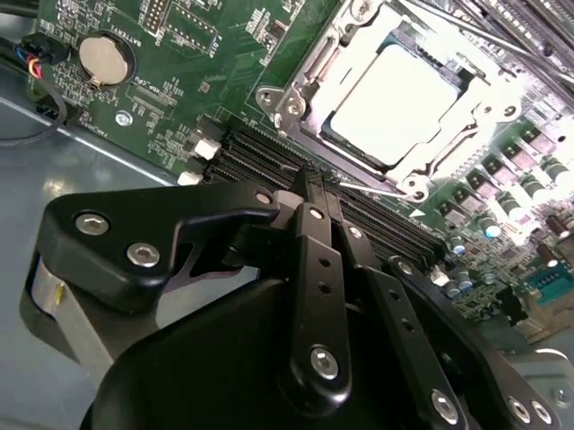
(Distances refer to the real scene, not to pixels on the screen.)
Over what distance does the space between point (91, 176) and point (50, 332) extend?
100mm

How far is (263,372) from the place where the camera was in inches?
2.51

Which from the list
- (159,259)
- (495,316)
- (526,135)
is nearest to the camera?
(159,259)

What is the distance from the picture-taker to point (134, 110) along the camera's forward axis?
0.167 m

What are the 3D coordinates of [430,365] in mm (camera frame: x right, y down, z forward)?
(30, 32, 73)

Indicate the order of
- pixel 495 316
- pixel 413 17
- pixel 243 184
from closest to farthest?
pixel 243 184 < pixel 413 17 < pixel 495 316

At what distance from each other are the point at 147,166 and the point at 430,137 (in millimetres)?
139

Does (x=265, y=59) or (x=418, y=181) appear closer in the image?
(x=265, y=59)

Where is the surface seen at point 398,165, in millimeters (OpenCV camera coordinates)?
(54, -23, 171)

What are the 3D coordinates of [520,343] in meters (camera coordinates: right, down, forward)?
(0.146, 0.081, 0.218)

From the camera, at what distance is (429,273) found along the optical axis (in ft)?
0.668

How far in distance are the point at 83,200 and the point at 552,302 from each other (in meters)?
0.254

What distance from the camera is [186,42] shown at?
0.148m

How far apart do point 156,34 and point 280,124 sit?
0.208ft

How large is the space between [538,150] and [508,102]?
2.8cm

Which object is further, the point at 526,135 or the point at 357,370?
the point at 526,135

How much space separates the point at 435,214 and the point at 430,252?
0.025m

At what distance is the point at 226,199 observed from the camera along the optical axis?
104mm

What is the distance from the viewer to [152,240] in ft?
0.252

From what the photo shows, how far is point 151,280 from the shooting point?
6.9cm

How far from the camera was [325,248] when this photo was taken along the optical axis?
98mm

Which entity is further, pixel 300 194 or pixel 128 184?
pixel 128 184

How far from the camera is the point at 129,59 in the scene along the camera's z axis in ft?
0.493
